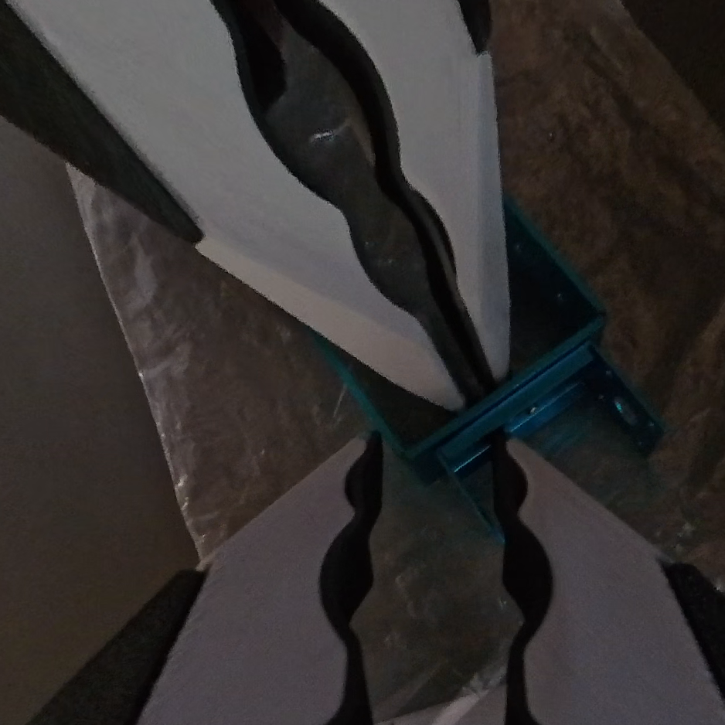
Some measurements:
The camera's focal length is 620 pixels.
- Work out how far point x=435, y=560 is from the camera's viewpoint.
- In camera coordinates, point x=435, y=560 has a depth of 14.6 centimeters.
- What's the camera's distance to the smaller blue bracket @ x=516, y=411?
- Along the camera's viewing axis, the smaller blue bracket @ x=516, y=411 is 14.0 centimeters out.
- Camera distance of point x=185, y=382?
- The range from the camera to point x=185, y=382 is 19.0 centimeters.
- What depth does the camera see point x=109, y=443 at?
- From the lens, point x=109, y=443 is about 18.8 centimeters away.
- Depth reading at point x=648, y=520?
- Point x=648, y=520 sits 13.6 centimeters from the camera.
